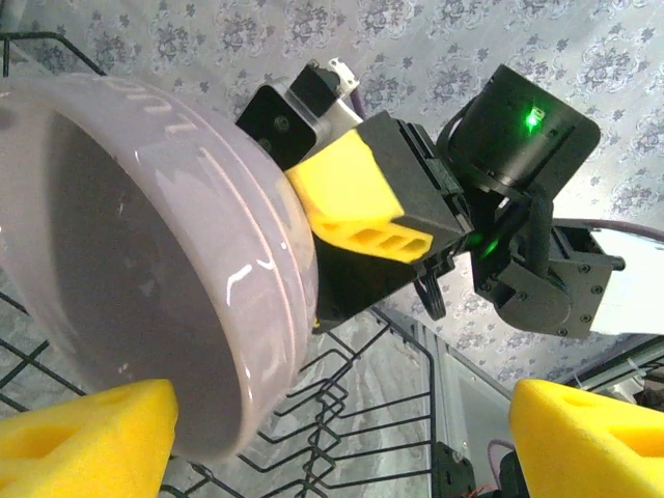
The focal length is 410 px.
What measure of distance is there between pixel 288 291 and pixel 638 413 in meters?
0.071

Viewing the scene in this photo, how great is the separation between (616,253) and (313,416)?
1.014 ft

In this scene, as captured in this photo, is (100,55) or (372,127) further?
(100,55)

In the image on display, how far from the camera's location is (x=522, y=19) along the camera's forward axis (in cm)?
44.9

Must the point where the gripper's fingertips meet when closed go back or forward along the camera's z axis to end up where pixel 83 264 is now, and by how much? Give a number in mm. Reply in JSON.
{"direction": "forward", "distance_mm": 41}

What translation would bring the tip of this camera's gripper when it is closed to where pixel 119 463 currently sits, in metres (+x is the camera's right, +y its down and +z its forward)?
(-0.040, 0.003, -0.021)

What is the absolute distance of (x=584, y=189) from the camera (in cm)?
54.8

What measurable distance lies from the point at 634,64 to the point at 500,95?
1.225 ft

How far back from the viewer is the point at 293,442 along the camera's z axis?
0.382 m

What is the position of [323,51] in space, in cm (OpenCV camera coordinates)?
(-1.7, -23.9, 48.9)

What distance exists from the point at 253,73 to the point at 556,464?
530mm

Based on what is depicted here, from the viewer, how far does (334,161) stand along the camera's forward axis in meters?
0.130

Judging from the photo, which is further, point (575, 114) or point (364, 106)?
point (364, 106)

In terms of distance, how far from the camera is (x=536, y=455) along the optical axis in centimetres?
8.2

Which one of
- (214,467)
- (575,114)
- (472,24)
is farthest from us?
(472,24)

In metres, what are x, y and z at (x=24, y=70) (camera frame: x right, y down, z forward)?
(-0.345, -0.198, 0.444)

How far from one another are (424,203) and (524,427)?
0.077m

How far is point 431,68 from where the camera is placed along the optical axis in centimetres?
48.7

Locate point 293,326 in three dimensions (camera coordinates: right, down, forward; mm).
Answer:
(-10, 18, 95)

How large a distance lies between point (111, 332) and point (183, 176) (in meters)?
0.087

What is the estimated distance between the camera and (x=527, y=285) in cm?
24.2

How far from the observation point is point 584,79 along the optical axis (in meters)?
0.475

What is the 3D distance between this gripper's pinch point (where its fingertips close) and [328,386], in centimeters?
37.9

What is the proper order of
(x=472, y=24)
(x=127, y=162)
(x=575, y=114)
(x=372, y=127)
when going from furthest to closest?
(x=472, y=24) > (x=575, y=114) > (x=372, y=127) > (x=127, y=162)

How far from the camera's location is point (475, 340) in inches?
28.15

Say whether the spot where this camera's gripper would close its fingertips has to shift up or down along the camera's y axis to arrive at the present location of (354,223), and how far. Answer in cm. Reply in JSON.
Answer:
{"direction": "up", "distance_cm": 4.3}

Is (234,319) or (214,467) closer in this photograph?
(234,319)
